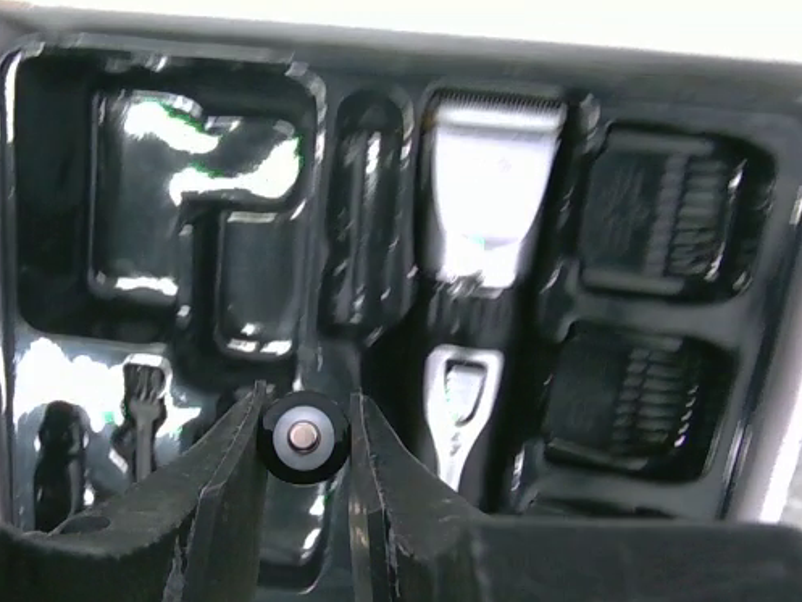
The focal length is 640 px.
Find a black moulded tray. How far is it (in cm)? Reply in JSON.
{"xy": [215, 204], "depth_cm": 24.1}
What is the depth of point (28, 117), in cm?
21.0
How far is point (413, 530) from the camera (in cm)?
7.3
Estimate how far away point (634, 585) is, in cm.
3.2
